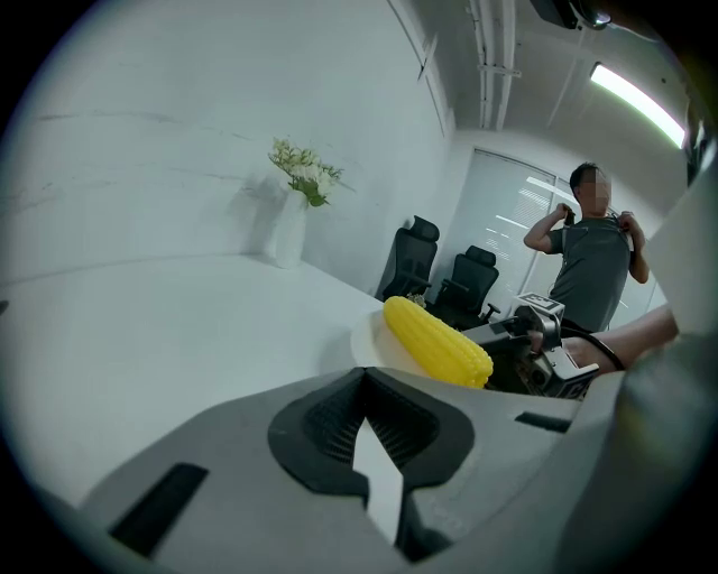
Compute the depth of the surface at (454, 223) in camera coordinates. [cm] 203.0 centimeters.
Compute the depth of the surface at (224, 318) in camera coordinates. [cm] 21.6 centimeters.
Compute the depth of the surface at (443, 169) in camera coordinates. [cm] 179.3 centimeters.
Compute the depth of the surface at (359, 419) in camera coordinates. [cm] 9.4 centimeters.
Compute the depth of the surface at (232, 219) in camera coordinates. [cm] 39.3 centimeters.
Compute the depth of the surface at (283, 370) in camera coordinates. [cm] 18.1 centimeters.
